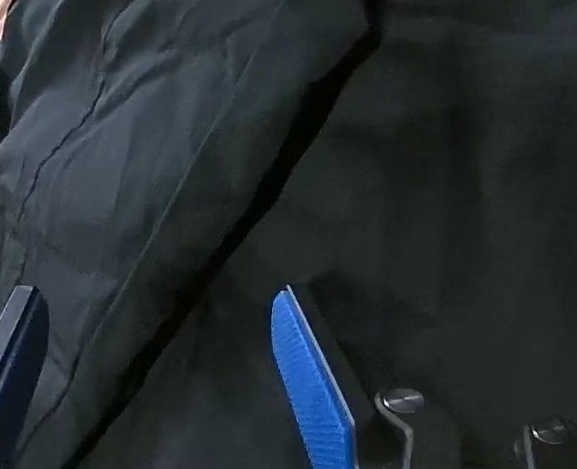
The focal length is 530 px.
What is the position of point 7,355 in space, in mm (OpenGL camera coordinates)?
(-51, -24, -87)

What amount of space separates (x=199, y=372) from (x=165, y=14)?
10.7 centimetres

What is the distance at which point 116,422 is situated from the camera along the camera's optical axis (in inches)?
6.98

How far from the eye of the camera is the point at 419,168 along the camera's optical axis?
109 millimetres

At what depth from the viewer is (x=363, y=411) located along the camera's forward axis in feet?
0.267

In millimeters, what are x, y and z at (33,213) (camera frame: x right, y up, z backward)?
(-104, 7, -199)

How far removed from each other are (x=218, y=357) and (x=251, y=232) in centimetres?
3.7

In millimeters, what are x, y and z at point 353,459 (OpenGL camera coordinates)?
(11, -34, -76)

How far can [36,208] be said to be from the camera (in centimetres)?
19.8

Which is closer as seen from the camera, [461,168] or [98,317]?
[461,168]

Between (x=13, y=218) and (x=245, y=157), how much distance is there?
5.69 inches

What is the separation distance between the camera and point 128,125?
155 millimetres

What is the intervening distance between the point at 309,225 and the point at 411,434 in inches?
2.47

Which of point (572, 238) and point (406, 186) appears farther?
point (406, 186)

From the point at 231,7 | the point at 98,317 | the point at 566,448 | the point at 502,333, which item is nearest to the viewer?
the point at 566,448

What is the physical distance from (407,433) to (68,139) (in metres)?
0.162

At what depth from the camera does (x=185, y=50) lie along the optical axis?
0.456ft

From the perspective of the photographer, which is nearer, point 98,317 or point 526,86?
point 526,86

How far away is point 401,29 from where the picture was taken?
0.109 m

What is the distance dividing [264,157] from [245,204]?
0.013 metres

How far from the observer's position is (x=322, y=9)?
0.359 feet

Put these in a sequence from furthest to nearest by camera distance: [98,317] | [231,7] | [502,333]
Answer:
[98,317] → [231,7] → [502,333]

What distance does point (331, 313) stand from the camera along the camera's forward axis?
12.4cm
